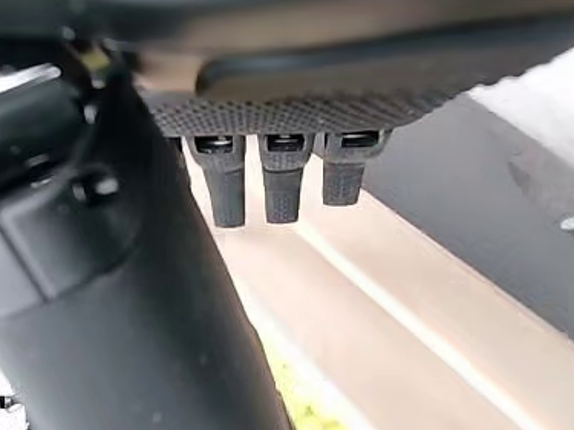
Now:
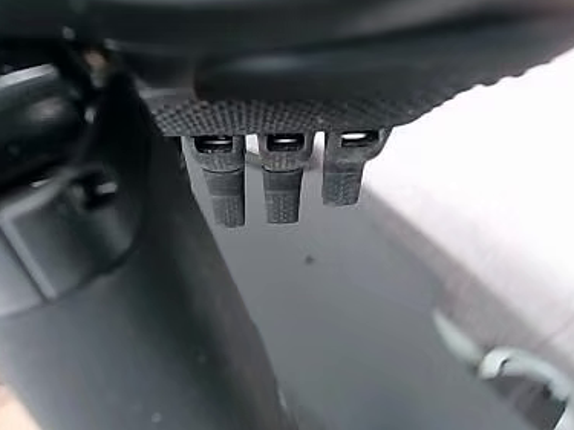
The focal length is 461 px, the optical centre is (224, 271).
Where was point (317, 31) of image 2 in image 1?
on the gripper
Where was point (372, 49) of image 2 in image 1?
on the gripper
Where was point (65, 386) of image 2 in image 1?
on the gripper
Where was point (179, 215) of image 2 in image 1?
on the gripper
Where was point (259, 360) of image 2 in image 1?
on the gripper
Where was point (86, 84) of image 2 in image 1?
on the gripper
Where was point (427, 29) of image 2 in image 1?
on the gripper
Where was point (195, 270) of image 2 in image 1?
on the gripper
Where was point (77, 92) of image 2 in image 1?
on the gripper
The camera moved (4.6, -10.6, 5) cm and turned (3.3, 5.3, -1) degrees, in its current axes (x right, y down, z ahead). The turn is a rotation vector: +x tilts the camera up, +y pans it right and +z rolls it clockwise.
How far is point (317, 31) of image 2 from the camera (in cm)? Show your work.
In image 1: it moves with the camera, so can't triangulate
Depth ≈ 4.8 cm
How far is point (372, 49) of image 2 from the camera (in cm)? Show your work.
In image 1: it moves with the camera, so can't triangulate
Depth ≈ 5.1 cm
